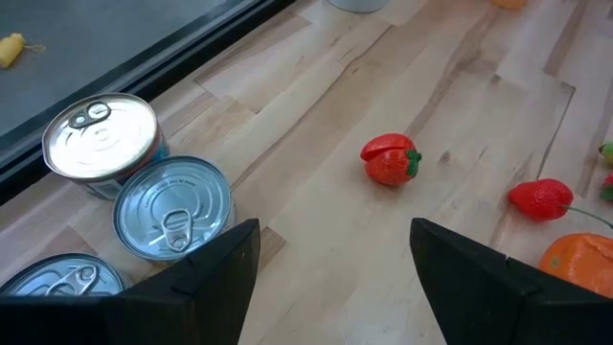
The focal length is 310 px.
In the wrist camera image, what side-to-side and up-down translation aligns the tool tip with the orange at pixel (x=579, y=264) (inches)? Use signs: + is right and down. Answer: (7.0, 3.0)
Please estimate the fingertips' distance from the strawberry at pixel (x=541, y=199). Give it in inches. Answer: 9.3
How far does the hand need to go straight ahead to be even with the small red tomato at pixel (x=390, y=160) (inches)? Answer: 6.0
Along the approach direction, how far is the orange at pixel (x=579, y=264) past the fingertips (inches)? Answer: 3.3
Which way should I jog the tool to line it up with the small red tomato at pixel (x=390, y=160), left or right? Answer: right
